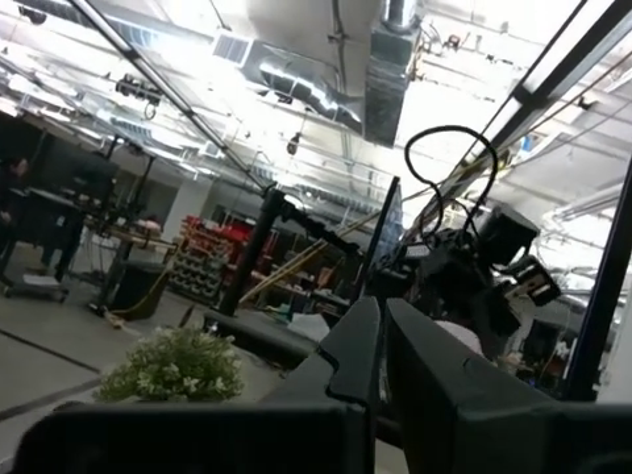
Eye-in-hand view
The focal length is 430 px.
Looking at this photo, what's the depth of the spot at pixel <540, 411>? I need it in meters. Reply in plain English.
0.036m, roughly.

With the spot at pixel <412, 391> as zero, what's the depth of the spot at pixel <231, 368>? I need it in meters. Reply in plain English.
Roughly 0.541m farther from the camera.

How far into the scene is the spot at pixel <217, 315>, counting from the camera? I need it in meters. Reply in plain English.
I'd estimate 1.230m.

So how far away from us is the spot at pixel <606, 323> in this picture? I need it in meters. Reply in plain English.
0.709m or so.

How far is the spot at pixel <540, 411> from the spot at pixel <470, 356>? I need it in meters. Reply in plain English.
roughly 0.035m

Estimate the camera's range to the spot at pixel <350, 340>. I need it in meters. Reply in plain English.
The camera is 0.078m from the spot at pixel <350, 340>.

